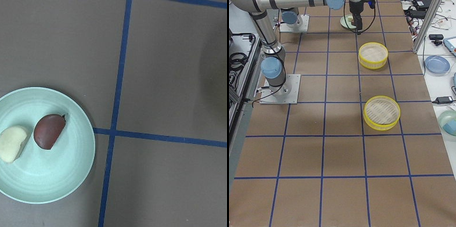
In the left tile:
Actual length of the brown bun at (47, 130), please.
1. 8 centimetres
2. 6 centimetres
2
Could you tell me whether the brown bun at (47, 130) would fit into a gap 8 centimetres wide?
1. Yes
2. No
1
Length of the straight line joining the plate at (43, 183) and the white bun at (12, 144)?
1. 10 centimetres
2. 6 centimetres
1
